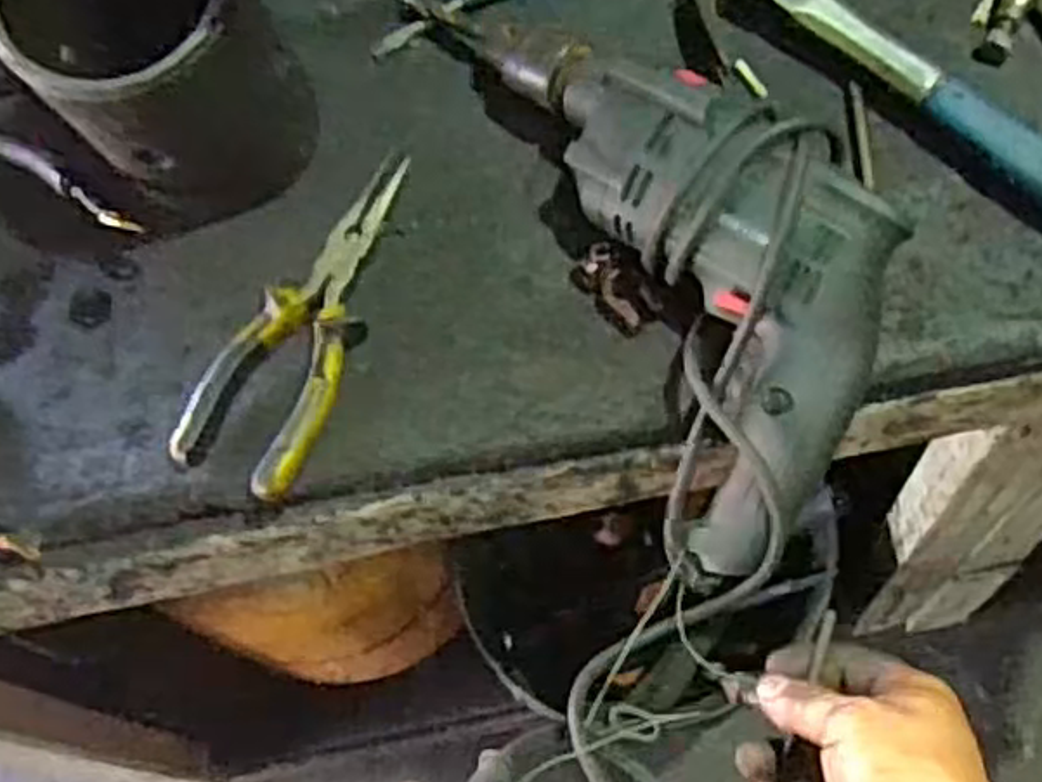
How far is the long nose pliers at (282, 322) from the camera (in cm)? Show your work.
Edge pixels: (408, 177), (250, 480)
Real span across the line of sight ≈ 17.6 cm
Span in the image = √((408 - 250)² + (480 - 177)²) = 342 px
Focal length ≈ 1160 px
Depth = focal length · real span / span in the image = 1160 · 17.6 / 342 = 59.7 cm
